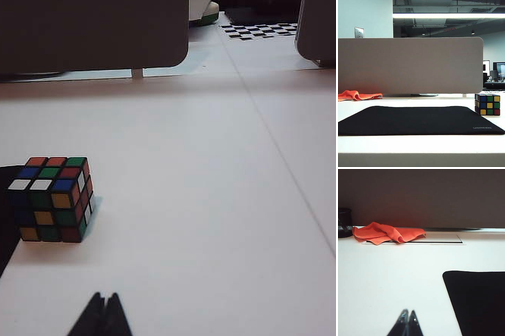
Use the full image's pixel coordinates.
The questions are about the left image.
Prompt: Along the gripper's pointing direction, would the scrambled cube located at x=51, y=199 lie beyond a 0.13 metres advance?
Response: Yes

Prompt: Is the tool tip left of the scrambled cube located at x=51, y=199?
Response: No

